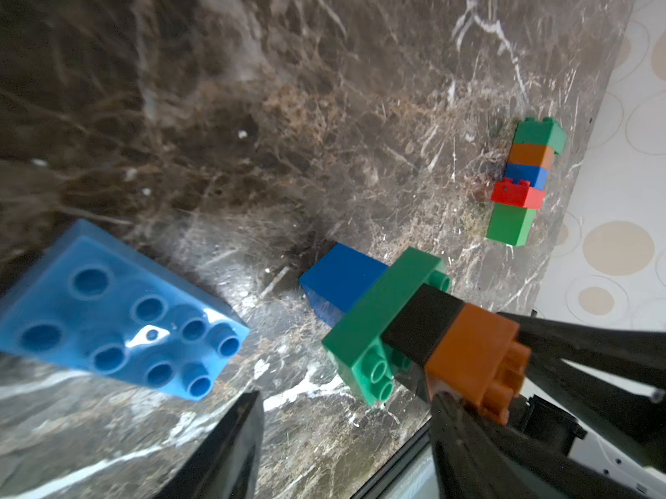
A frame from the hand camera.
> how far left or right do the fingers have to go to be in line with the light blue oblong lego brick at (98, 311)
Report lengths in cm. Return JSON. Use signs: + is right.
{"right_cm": -7.1}
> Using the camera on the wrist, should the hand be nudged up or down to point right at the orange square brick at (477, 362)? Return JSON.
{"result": "up"}
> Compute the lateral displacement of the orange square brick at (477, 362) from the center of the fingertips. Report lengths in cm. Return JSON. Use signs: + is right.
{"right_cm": 4.4}
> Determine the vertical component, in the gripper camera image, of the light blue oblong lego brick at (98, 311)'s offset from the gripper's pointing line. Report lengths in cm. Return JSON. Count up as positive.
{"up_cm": 3.7}
